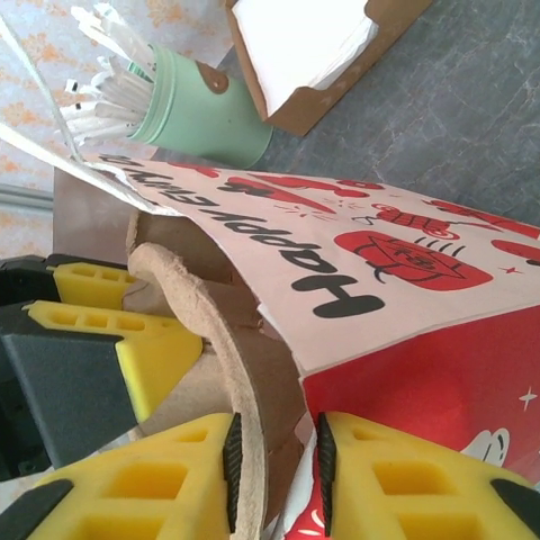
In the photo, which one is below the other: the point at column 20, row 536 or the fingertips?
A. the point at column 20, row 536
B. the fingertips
A.

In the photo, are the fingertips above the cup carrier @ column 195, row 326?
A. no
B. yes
A.

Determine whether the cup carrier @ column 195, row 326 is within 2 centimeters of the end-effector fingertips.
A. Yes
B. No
B.

